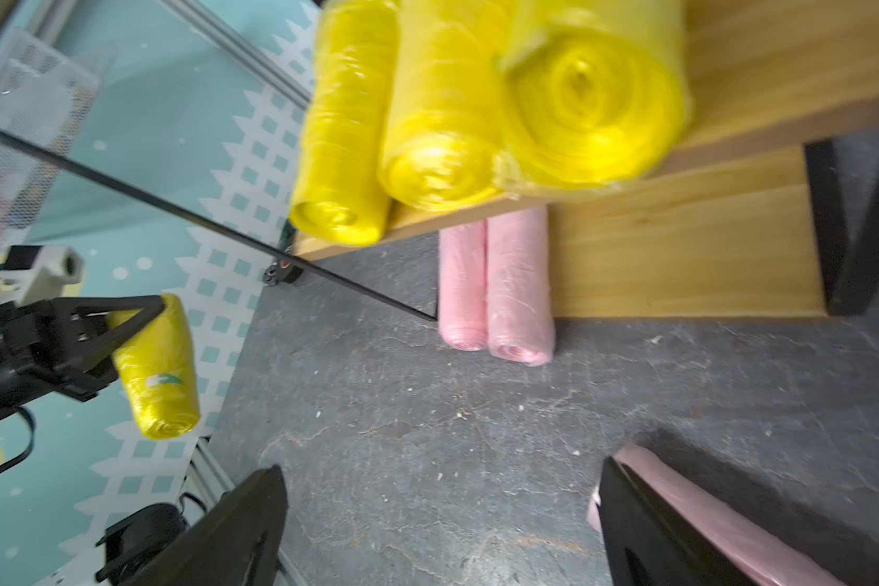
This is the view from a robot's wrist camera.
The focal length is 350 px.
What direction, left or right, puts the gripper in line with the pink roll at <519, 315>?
right

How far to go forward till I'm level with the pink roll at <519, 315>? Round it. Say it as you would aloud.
seventeen centimetres

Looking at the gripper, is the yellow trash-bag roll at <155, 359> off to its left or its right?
left

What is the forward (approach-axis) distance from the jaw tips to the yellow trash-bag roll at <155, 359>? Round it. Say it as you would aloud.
twenty-one centimetres

